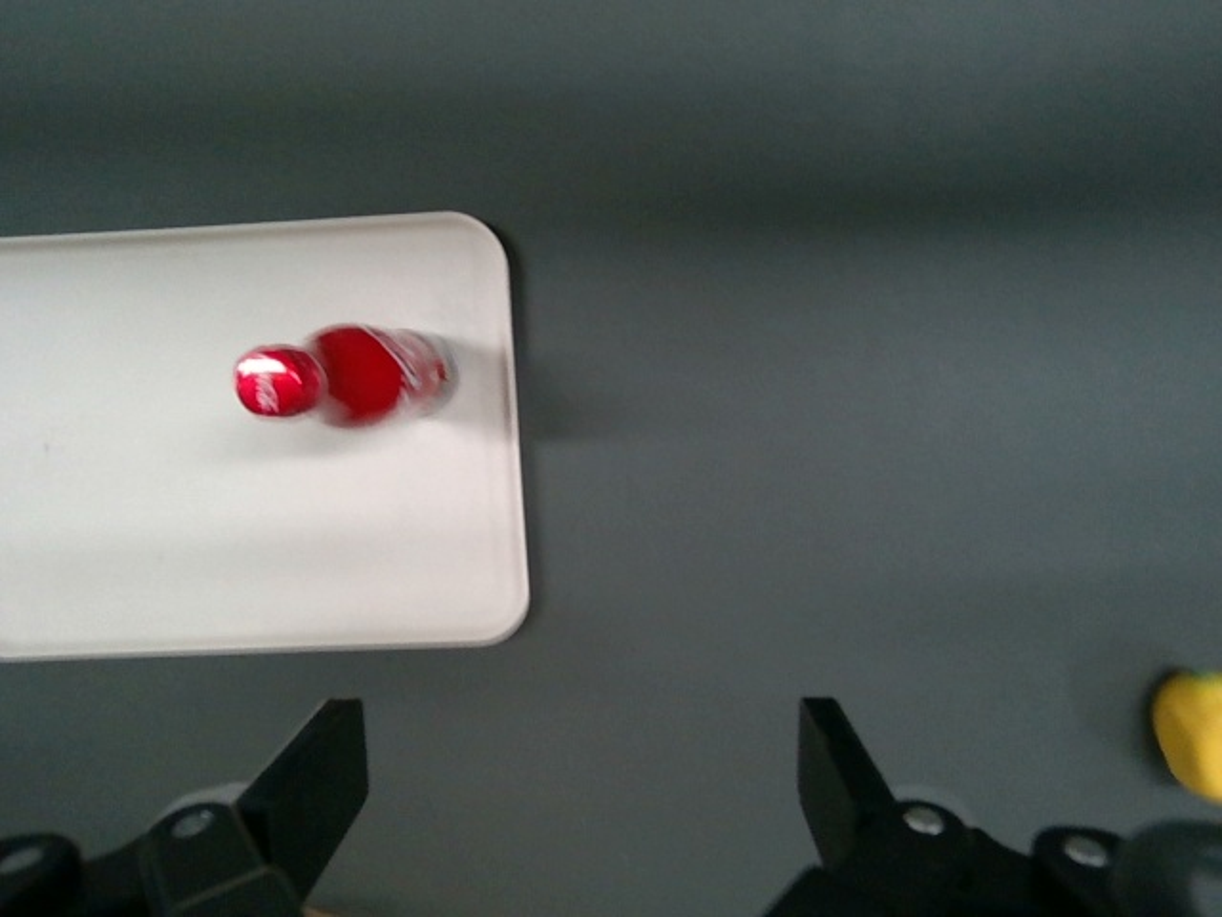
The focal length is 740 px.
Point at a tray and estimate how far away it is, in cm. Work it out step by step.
Location: (231, 537)
Edge pixels: (253, 225), (266, 651)
Size in pixels = √((266 - 253)² + (651 - 225)²) = 426 px
Actual size ≈ 27.0 cm
Distance = focal length · actual size / size in pixels = 740 · 27.0 / 426 = 46.9 cm
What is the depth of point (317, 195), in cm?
44.3
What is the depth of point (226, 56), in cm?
43.5
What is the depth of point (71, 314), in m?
0.45
